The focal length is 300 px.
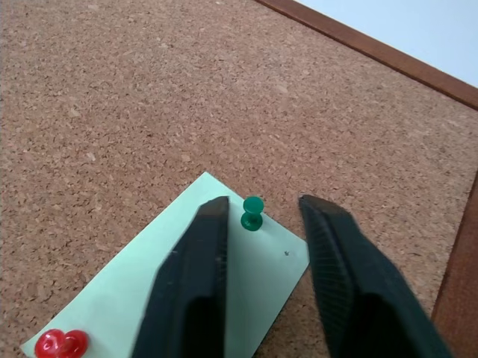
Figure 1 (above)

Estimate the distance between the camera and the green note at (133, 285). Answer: 0.089m
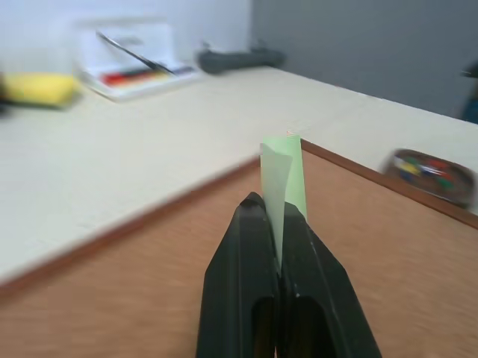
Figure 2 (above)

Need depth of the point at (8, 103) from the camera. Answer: 0.433m
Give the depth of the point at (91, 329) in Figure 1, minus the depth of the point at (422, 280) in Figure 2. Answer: -0.119m
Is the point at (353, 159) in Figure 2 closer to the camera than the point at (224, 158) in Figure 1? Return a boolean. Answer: false
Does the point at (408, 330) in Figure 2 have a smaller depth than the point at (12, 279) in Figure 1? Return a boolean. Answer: false
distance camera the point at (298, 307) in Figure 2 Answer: 0.059m
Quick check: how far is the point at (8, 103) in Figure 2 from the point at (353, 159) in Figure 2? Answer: 0.500m
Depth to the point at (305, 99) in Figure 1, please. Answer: 0.145m
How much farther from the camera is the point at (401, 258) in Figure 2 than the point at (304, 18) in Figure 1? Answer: 0.032m
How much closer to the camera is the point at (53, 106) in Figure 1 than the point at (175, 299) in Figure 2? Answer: 0.055m
